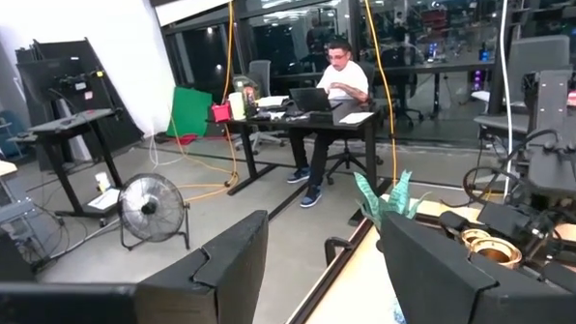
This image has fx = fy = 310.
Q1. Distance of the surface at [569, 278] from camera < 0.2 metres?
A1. no

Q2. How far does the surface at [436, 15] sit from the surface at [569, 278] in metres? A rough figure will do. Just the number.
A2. 3.7

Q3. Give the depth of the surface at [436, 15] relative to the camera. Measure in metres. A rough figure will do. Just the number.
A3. 3.4

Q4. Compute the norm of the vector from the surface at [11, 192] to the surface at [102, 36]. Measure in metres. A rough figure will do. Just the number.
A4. 2.9

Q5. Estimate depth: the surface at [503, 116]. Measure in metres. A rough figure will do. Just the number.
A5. 1.2

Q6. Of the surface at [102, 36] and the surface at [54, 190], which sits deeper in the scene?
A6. surface at [102, 36]

